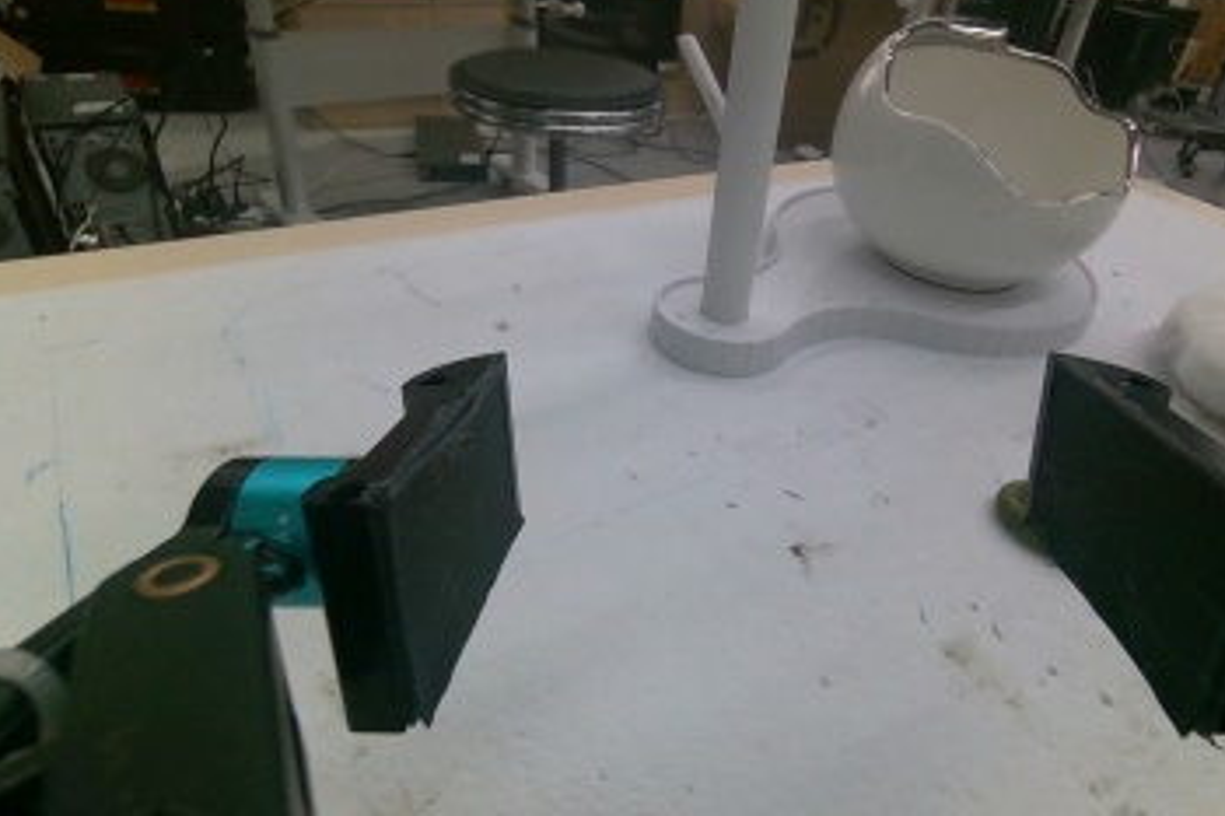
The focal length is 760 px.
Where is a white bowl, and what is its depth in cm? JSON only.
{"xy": [981, 159], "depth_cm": 29.8}
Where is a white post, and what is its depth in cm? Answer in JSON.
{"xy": [740, 215], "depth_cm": 28.4}
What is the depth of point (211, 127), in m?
2.14
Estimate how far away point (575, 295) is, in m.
0.34
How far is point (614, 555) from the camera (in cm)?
21.7
